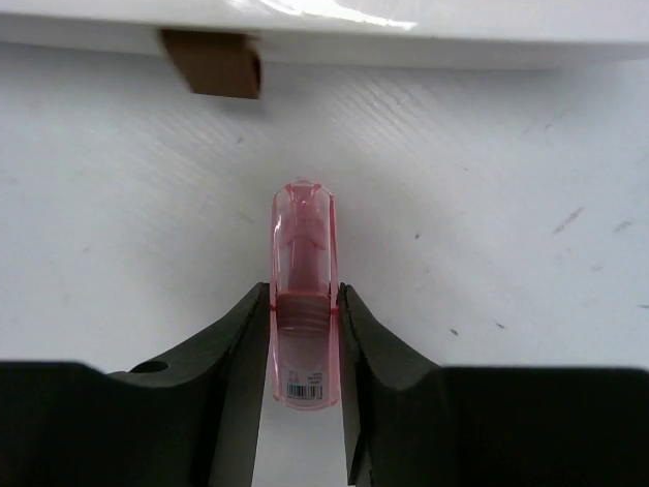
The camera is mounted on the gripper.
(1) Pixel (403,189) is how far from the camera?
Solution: I'd say 162 mm.
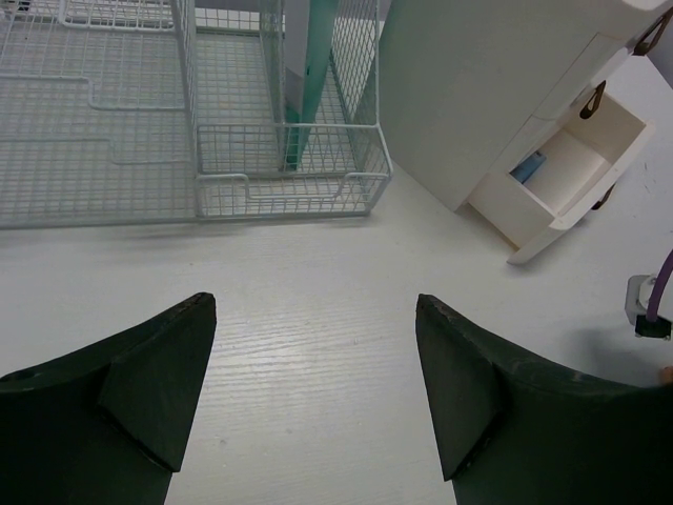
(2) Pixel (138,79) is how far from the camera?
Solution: I'd say 494 mm.
